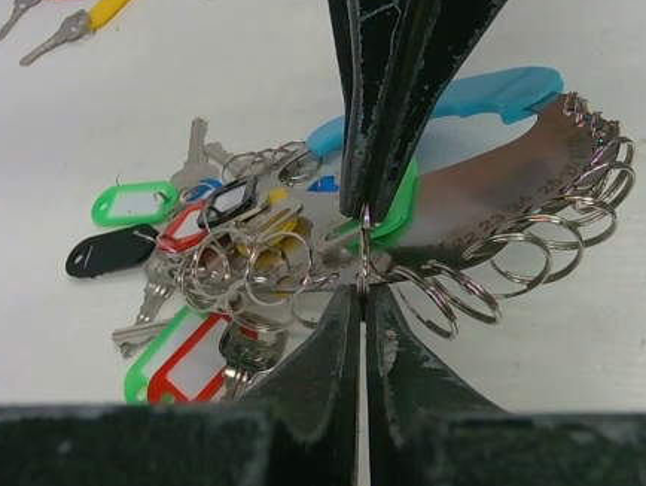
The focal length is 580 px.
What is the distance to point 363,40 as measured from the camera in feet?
0.37

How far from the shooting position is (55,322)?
0.27 m

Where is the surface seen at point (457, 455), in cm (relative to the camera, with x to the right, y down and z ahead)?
(0.7, 1.2, 3.2)

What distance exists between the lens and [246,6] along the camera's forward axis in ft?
1.09

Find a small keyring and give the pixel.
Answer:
(365,248)

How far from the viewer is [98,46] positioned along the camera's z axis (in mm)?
361

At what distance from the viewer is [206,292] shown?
7.55 inches

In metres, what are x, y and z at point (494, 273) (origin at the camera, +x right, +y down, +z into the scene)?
(0.062, 0.011, 0.204)

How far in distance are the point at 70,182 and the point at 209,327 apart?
131 mm

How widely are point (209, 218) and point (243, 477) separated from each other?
0.17 m

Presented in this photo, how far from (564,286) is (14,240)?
0.849ft

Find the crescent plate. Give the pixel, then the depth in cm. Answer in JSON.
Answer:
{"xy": [484, 184], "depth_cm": 14.6}

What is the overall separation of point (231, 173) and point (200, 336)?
79 mm

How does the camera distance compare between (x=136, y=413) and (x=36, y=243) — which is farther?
(x=36, y=243)

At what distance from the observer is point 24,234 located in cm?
30.0

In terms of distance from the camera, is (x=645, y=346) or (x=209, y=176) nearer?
(x=645, y=346)

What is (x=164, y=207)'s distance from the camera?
0.27 meters

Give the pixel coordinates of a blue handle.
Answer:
[508, 96]

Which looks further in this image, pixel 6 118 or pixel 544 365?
pixel 6 118

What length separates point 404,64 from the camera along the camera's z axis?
4.55 inches
